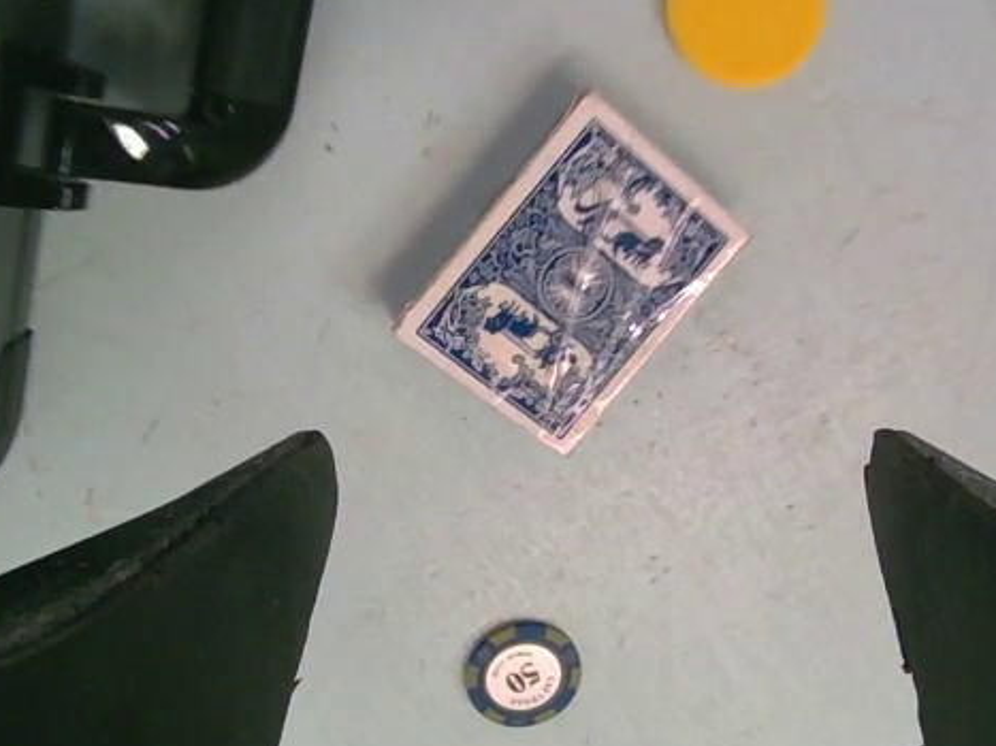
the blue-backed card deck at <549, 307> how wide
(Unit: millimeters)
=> I'd say 89 millimetres.
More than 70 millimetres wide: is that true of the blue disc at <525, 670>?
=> no
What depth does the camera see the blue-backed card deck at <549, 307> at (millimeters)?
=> Somewhere near 270 millimetres.
